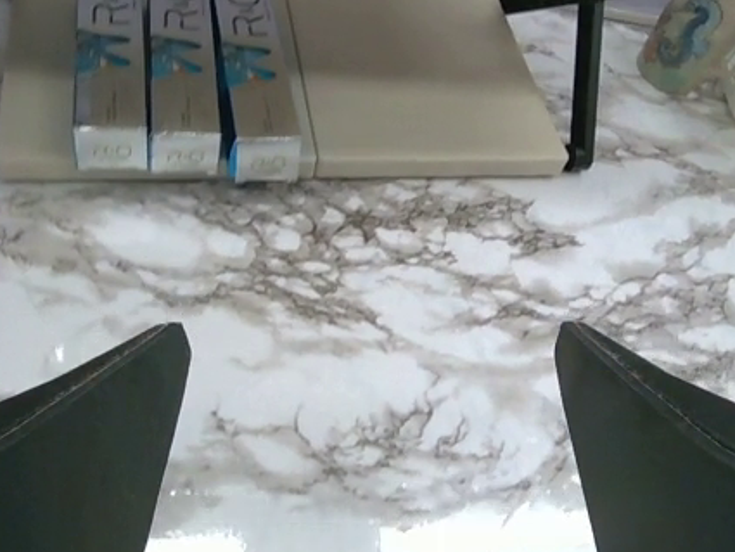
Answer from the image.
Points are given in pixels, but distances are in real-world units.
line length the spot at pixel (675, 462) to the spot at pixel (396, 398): 16 in.
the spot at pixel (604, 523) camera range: 5 in.
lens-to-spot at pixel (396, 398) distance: 19 in.
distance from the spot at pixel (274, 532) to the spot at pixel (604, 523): 13 in.
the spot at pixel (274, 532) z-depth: 16 in.
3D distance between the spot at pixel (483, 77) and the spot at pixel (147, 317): 15 in.
